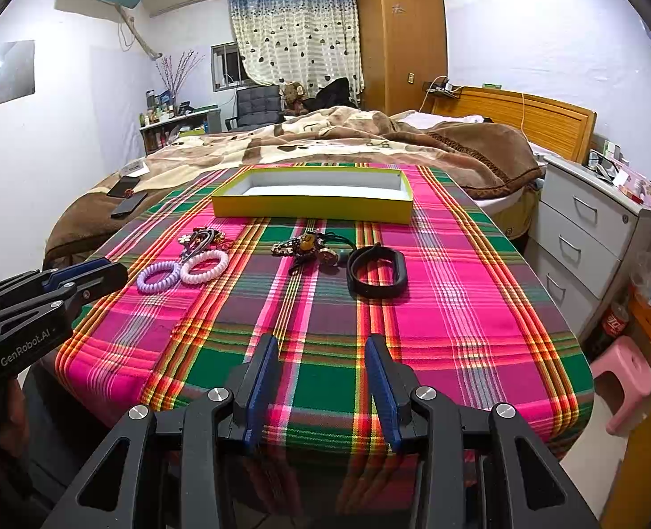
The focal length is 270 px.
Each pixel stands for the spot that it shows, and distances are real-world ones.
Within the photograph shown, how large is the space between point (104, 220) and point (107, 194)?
182 millimetres

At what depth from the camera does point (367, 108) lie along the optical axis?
231.8 cm

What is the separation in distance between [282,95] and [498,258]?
2.709 meters

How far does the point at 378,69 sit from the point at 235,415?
8.121 ft

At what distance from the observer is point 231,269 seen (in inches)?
10.61

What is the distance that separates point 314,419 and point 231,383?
81 millimetres

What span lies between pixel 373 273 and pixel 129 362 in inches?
9.08

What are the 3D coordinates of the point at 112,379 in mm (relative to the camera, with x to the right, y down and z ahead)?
(-163, 87, 150)

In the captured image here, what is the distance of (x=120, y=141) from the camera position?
165.8 cm

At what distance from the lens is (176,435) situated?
0.059m

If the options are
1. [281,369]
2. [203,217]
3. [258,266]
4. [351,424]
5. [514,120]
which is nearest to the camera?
[351,424]

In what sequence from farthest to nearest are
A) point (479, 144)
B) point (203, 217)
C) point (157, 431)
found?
point (479, 144) → point (203, 217) → point (157, 431)

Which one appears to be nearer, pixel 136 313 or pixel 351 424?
pixel 351 424

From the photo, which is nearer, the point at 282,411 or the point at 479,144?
the point at 282,411

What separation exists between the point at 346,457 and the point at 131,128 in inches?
109.11

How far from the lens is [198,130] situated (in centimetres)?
210.0

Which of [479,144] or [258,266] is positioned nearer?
[258,266]

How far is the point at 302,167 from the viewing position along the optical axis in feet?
1.559

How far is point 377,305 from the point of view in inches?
8.71

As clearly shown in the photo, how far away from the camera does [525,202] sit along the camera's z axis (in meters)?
0.744

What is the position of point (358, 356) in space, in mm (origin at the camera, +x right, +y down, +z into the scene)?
(23, 62, 179)

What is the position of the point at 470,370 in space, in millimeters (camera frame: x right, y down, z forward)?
(102, 73, 162)

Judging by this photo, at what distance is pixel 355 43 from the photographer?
208.9 centimetres
